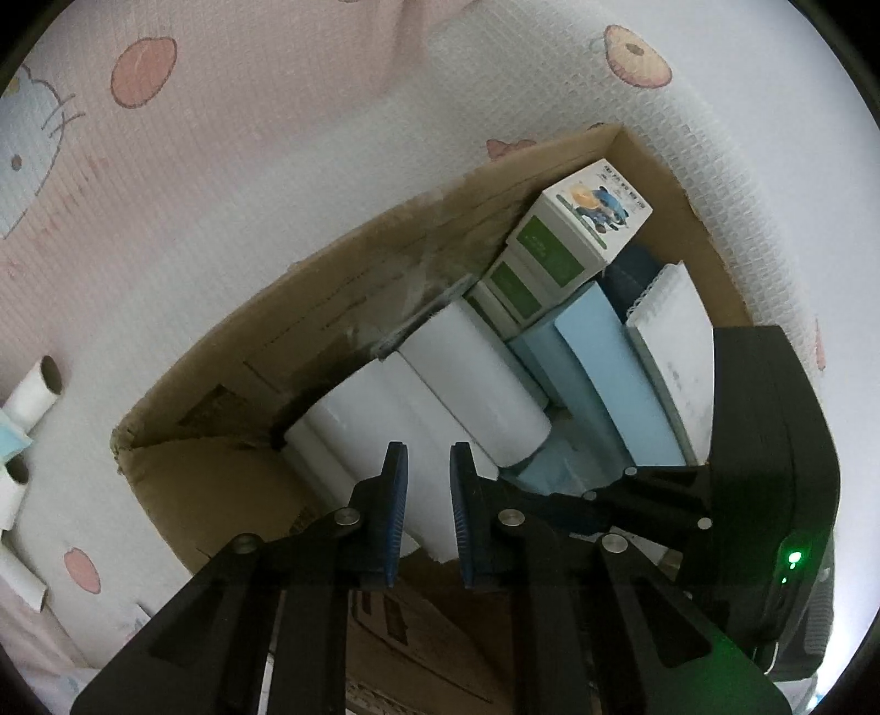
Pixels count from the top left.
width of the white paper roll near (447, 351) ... 44 mm.
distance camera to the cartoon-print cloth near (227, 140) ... 230 mm.
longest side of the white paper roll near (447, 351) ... 101 mm.
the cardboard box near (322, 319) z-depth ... 115 mm.
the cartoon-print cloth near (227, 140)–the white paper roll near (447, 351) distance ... 301 mm.
